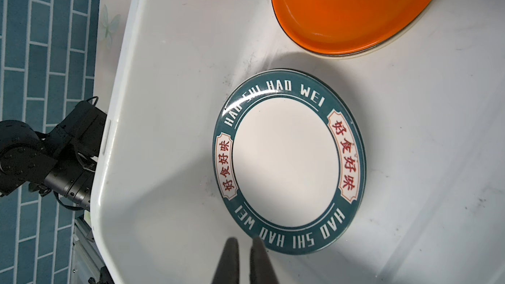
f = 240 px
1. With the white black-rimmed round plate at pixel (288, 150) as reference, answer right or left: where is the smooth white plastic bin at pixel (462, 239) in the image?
right
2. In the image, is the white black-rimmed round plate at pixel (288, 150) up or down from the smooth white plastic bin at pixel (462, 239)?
up
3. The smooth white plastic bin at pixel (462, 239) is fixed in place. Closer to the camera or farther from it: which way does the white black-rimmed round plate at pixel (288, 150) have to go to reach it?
closer
